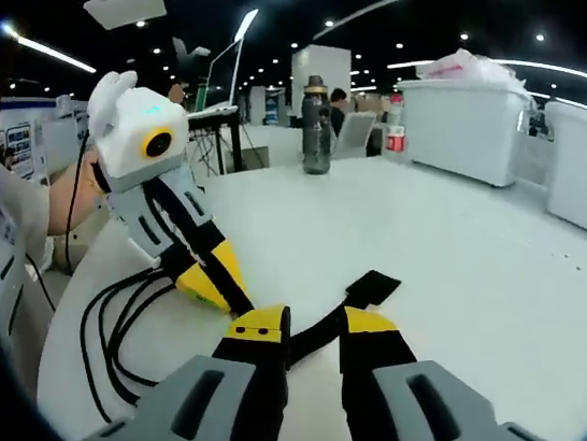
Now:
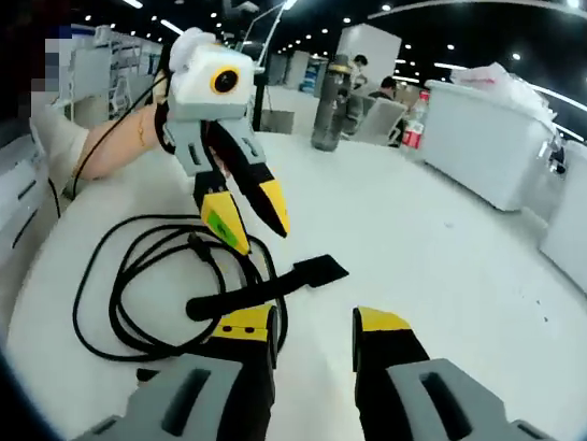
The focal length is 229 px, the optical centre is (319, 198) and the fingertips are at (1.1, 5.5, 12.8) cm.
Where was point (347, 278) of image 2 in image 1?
[400, 286]
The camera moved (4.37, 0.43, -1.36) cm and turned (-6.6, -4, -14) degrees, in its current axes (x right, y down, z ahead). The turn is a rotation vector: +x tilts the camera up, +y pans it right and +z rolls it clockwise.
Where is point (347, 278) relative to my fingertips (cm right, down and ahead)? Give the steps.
Same point in image 1: (400, 286)
Lens distortion: too large to triangulate
Depth ≈ 20.5 cm
Right of the camera ≈ 2.6 cm
Down from the camera ≈ 7.5 cm
From the fingertips = (right, down, depth) - fingertips = (2.6, 7.5, 20.5) - (1.1, 5.5, 12.8) = (1.5, 2.0, 7.7) cm
Would closing now pinch that exact spot? no
